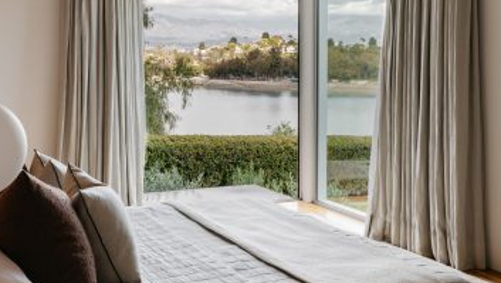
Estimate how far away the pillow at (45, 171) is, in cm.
278.1
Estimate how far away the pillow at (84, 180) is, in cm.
268.0
